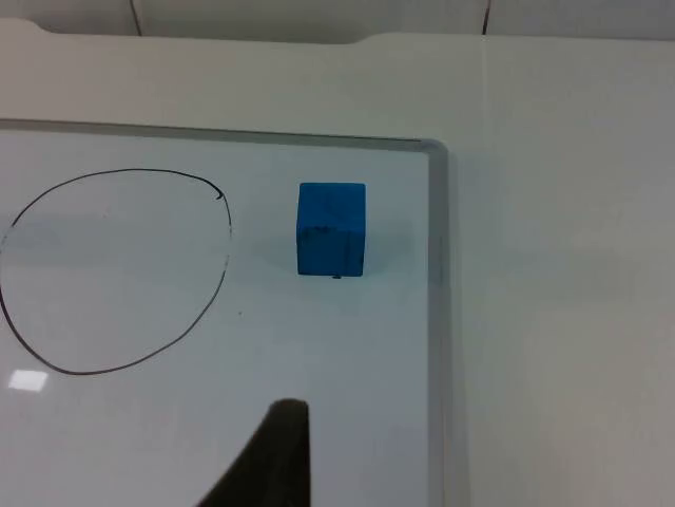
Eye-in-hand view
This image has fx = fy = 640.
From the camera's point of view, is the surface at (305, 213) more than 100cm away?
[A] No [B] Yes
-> [A] No
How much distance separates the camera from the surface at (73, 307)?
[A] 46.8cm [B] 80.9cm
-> [A] 46.8cm
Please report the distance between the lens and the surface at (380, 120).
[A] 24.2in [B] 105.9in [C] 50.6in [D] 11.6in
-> [A] 24.2in
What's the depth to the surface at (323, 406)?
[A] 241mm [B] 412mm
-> [B] 412mm
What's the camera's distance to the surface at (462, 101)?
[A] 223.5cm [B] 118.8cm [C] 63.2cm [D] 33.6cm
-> [C] 63.2cm
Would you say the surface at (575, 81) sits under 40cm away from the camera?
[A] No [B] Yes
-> [A] No
